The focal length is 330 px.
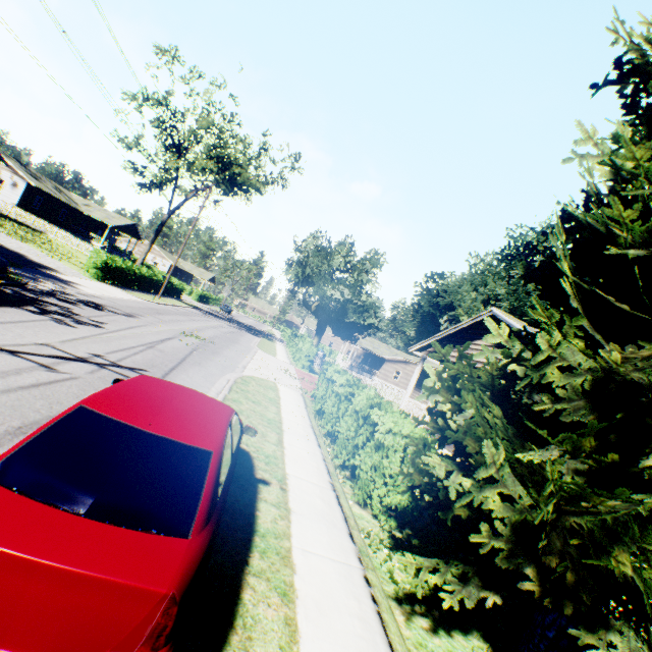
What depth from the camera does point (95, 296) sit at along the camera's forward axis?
17.6m

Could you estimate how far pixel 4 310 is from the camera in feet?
30.5

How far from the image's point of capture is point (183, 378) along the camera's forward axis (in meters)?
10.5

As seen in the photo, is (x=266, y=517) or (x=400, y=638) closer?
(x=400, y=638)

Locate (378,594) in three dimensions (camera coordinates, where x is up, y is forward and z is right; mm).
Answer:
(-3670, 4457, 717)

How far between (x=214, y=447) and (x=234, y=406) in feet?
21.9

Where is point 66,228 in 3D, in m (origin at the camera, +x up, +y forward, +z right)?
(14.39, 48.22, -38.35)

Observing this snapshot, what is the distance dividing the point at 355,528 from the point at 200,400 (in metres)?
3.89

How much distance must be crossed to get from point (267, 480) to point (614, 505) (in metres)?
5.09

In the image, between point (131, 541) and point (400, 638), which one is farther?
point (400, 638)

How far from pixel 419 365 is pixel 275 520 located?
13.4 m

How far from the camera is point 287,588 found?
387 cm

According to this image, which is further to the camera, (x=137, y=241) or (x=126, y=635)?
(x=137, y=241)

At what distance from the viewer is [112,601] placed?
1947mm

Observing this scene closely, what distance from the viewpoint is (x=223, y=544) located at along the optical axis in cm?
410

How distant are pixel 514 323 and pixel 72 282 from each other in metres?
22.2

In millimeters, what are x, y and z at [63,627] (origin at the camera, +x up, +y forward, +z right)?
(-1743, 1888, -1519)

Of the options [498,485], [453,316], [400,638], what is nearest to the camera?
[498,485]

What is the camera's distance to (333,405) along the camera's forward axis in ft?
39.3

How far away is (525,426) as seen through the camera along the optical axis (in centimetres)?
454

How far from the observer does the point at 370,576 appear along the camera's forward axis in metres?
4.76

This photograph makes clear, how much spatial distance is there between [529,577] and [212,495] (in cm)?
379

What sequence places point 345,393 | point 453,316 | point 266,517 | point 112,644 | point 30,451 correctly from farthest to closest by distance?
1. point 453,316
2. point 345,393
3. point 266,517
4. point 30,451
5. point 112,644
